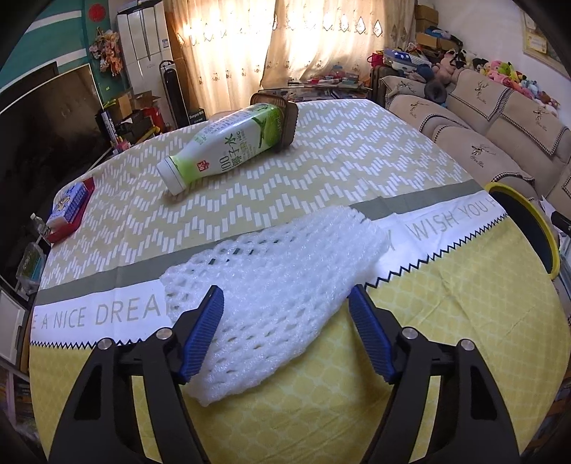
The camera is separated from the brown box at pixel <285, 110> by 22.1cm.
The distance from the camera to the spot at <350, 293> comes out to 11.7cm.
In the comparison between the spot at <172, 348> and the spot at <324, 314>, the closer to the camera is the spot at <172, 348>.
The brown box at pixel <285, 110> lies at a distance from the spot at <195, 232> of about 16.5cm.
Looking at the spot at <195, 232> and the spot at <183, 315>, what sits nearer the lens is the spot at <183, 315>.
